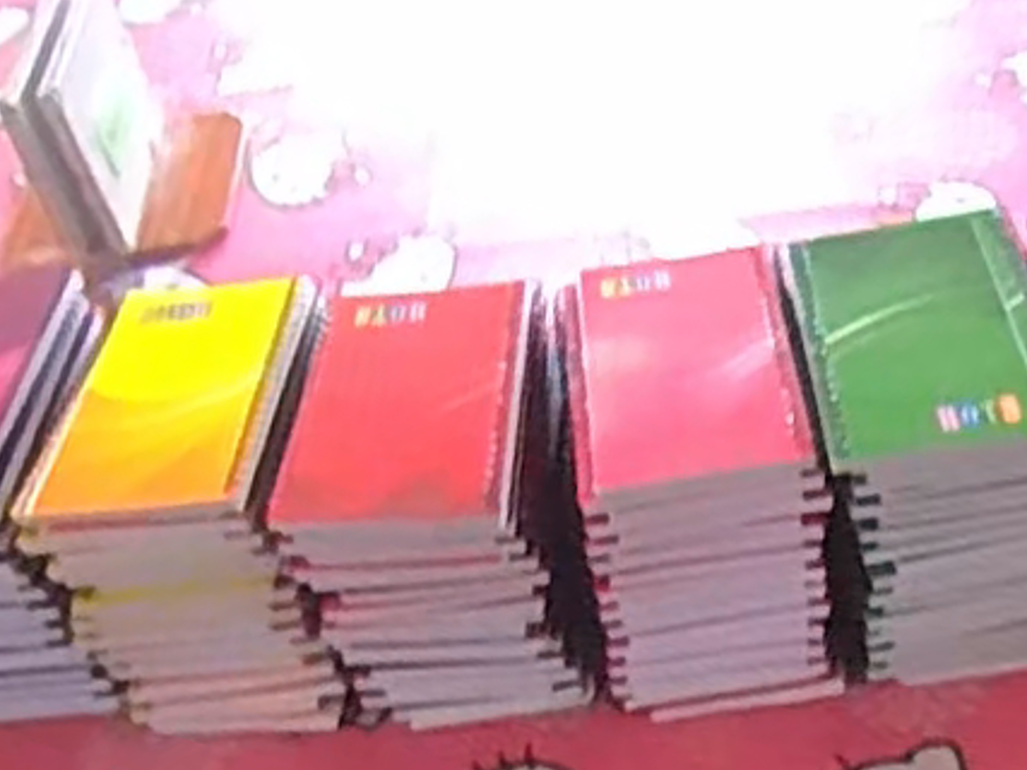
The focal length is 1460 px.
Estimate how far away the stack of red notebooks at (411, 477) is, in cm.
61.8
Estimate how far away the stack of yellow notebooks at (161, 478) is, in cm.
62.9
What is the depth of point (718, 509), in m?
0.571
